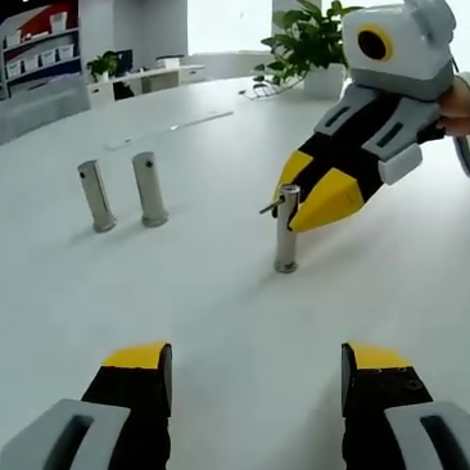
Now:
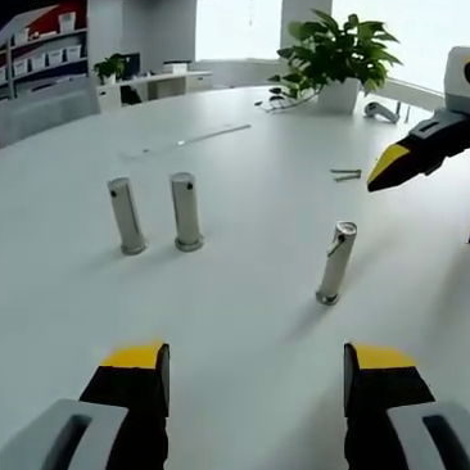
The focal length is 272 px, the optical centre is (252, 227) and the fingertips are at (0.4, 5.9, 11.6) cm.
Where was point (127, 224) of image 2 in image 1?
[97, 203]
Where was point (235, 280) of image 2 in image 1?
[194, 251]
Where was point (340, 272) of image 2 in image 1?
[294, 238]
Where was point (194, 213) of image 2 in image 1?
[156, 190]
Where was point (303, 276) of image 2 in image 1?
[262, 247]
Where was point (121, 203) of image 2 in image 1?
[90, 184]
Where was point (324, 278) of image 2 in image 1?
[280, 246]
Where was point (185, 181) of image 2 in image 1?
[145, 160]
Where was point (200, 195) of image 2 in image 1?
[161, 174]
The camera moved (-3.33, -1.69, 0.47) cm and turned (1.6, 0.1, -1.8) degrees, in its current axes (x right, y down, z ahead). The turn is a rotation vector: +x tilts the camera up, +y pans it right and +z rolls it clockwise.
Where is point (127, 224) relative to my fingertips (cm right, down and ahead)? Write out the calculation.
In image 1: (97, 203)
Lens distortion: too large to triangulate
Estimated depth: about 20.9 cm
Right of the camera: about -10.3 cm
Down from the camera: about -0.3 cm
From the fingertips = (right, down, depth) - fingertips = (-10.3, -0.3, 20.9) - (0.4, 5.9, 11.6) = (-10.7, -6.2, 9.3) cm
Would closing now pinch that exact spot? no
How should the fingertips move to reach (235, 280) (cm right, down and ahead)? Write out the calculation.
In image 1: (194, 251)
Lens distortion: small
Corrected for the turn = (194, 251) rotated by (-1.6, -0.1, 1.8) degrees = (192, 257)
Shift in x = 192 - 235 = -43 px
Pixels from centre = 192 - 252 = -60 px
Depth = (focal length * move right - pixels from centre * move ahead) / shift = (272 * (-3.33) - (-60) * 0.47) / (-43) = (-905.76 - (-28.2)) / (-43) = -877.56 / (-43) = 20.4 cm
Right of the camera = (x - centre x) * depth / focal length = (235 - 252) * 20.4 / 272 = -1.3 cm
Down from the camera = (y - centre y) * depth / focal length = (280 - 227) * 20.4 / 272 = 4.0 cm
From the fingertips = (right, down, depth) - fingertips = (-1.3, 4.0, 20.4) - (0.4, 5.9, 11.6) = (-1.7, -1.9, 8.8) cm
Would closing now pinch that exact spot? no
